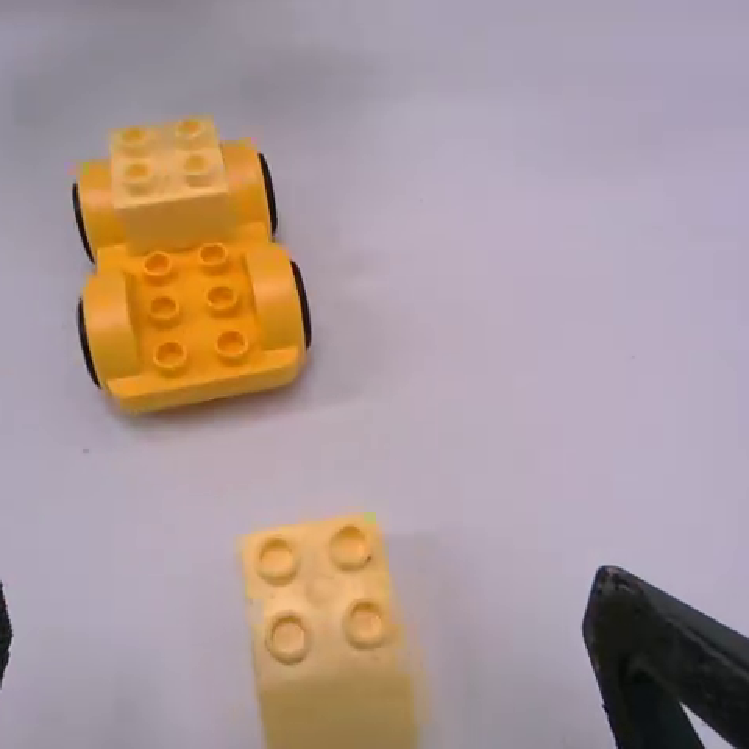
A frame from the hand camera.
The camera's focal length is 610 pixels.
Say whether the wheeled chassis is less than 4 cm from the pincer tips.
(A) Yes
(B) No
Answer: B
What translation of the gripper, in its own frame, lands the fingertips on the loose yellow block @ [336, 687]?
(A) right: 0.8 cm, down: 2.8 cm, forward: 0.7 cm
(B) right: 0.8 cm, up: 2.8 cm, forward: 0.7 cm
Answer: A
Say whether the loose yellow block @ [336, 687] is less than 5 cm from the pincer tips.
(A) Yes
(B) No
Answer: A
